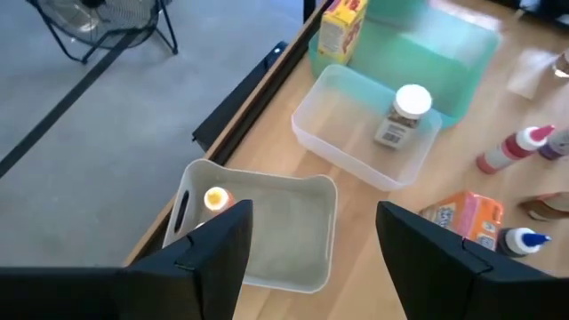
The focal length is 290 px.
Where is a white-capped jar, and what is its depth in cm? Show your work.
Location: (413, 100)
Edge pixels: (390, 109), (418, 123)
Size in the image = sqrt((418 - 390)^2 + (123 - 109)^2) = 31 px
True size ≈ 4.1 cm
Distance from the camera = focal length * true size / size in the image = 290 * 4.1 / 31 = 38.4 cm
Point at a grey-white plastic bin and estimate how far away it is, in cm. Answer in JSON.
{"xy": [289, 265], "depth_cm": 39.5}
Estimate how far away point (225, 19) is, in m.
1.677
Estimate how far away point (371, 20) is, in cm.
55.5
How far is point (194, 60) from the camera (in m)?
1.567
